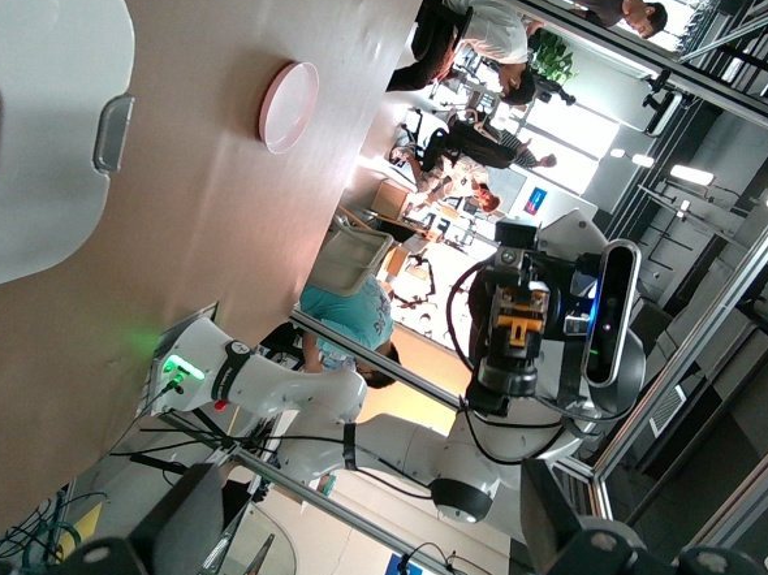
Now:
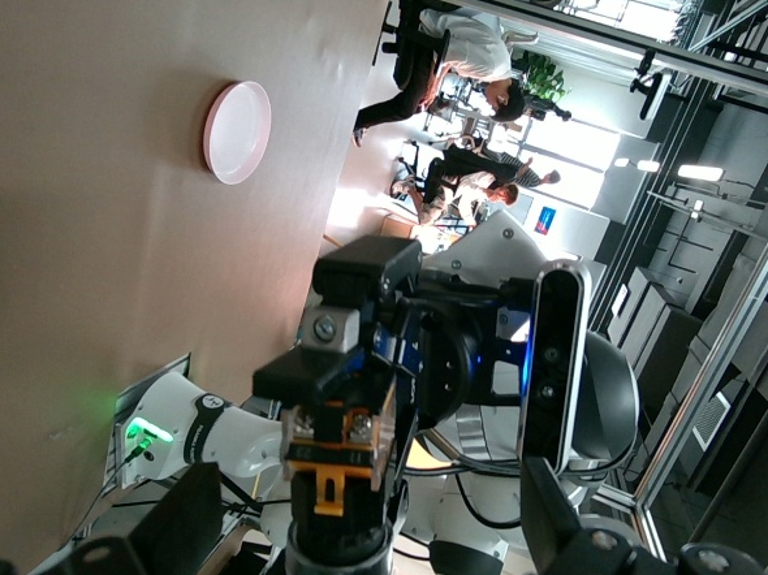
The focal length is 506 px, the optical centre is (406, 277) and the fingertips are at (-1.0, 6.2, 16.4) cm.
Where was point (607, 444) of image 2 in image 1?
[616, 401]
